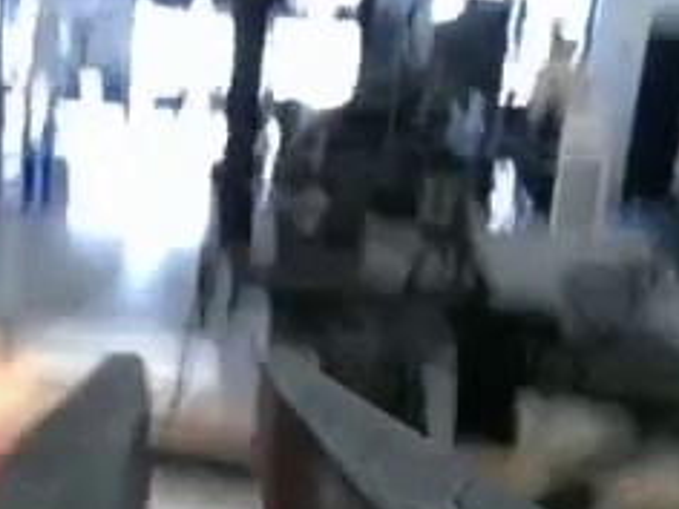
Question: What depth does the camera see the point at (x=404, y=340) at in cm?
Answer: 95.9 centimeters.

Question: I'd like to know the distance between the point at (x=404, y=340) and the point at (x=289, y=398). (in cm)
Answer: 87.2 centimeters.

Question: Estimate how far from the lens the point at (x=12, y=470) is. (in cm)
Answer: 7.2 centimeters.

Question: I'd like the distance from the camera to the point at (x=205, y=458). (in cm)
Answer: 94.8 centimeters.

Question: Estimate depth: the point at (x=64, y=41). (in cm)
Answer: 443.5 centimeters.

